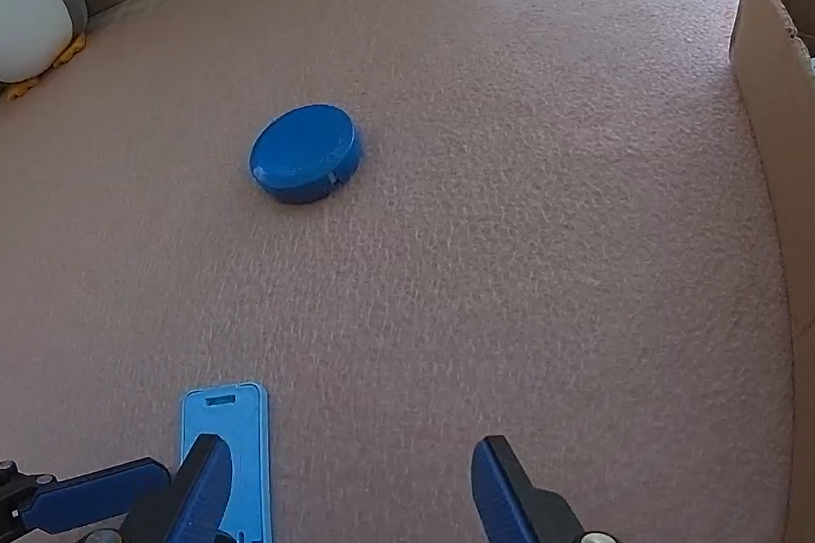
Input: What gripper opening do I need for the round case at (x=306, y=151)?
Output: 4.9 cm.
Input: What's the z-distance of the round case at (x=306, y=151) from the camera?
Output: 20.8 cm.
